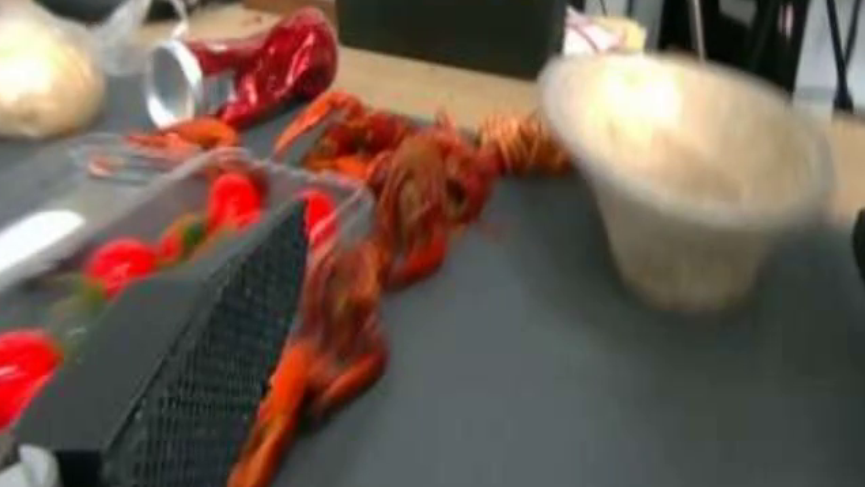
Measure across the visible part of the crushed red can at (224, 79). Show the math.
Actual size ≈ 14.7 cm
Edge pixels: (145, 98), (337, 53)
Apparent size = √((337 - 145)² + (98 - 53)²) = 197 px
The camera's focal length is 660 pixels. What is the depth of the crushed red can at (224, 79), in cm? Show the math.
Depth = focal length · actual size / apparent size = 660 · 14.7 / 197 = 49.2 cm
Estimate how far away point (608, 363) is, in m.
0.31
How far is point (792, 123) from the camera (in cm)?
37.8
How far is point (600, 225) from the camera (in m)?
0.42
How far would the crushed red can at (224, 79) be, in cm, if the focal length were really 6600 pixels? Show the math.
Depth = focal length · actual size / apparent size = 6600 · 14.7 / 197 = 492.5 cm
